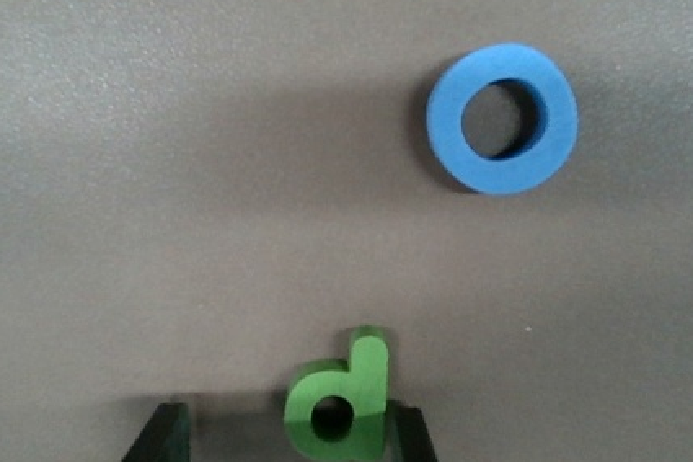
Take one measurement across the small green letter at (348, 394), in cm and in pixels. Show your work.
Real size ≈ 2.3 cm
Edge pixels: (289, 394), (387, 394)
Size in pixels = 387 − 289 = 98 px
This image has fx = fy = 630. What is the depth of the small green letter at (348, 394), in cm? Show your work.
Depth = focal length × real size ÷ size in pixels = 630 × 2.3 ÷ 98 = 14.8 cm
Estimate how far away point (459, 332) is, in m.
0.154
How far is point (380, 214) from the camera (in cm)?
14.9
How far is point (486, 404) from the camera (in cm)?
15.7
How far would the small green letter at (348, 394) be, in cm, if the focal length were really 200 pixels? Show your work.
Depth = focal length × real size ÷ size in pixels = 200 × 2.3 ÷ 98 = 4.7 cm
